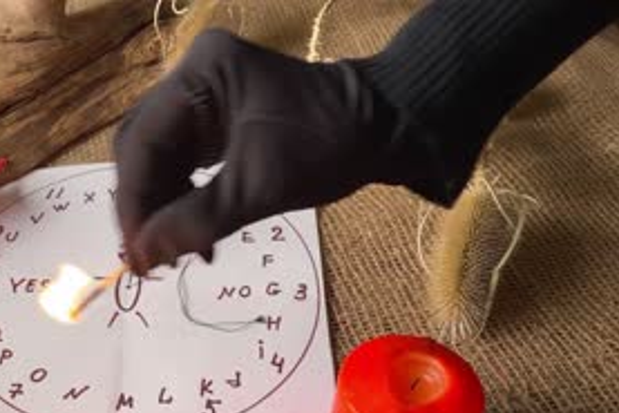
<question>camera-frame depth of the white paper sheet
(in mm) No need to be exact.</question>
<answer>approx. 804 mm</answer>
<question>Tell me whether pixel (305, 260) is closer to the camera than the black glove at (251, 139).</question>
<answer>no</answer>
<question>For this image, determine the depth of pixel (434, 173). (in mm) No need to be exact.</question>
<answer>approx. 666 mm</answer>
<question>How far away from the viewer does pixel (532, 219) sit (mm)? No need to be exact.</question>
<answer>approx. 849 mm</answer>
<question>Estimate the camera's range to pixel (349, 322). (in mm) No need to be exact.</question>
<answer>approx. 805 mm</answer>
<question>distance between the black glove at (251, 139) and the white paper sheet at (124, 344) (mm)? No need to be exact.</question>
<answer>approx. 193 mm</answer>
